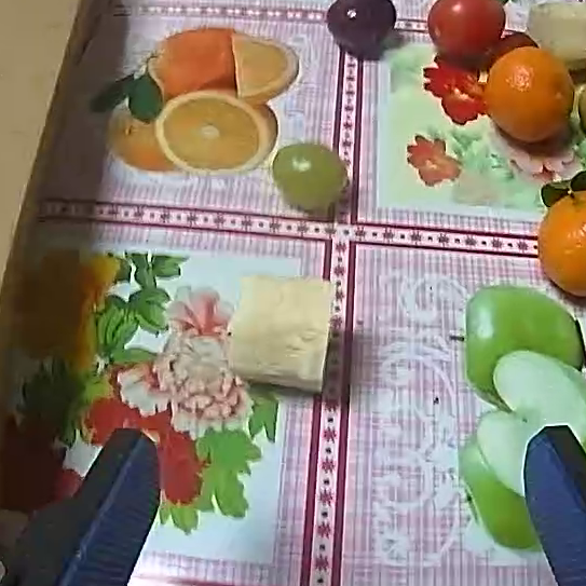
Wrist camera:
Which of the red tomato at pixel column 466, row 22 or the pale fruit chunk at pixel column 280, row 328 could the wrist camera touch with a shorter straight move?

The pale fruit chunk

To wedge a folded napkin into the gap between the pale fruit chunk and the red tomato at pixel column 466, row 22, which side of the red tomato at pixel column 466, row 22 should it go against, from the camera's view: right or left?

Left

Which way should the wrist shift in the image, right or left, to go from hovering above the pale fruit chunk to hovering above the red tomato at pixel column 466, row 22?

Right

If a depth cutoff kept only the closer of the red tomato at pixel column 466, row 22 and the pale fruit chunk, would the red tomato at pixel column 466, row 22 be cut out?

Yes

